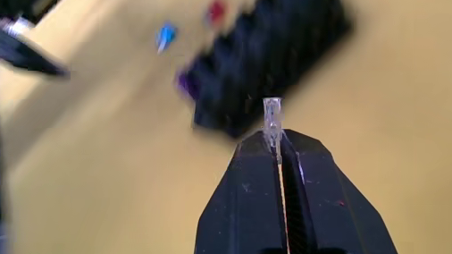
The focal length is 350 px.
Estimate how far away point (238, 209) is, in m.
0.062
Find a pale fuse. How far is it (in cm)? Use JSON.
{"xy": [272, 114], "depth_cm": 10.0}
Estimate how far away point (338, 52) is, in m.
0.201
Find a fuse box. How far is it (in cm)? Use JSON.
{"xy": [264, 51], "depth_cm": 19.5}
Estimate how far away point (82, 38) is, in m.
0.373
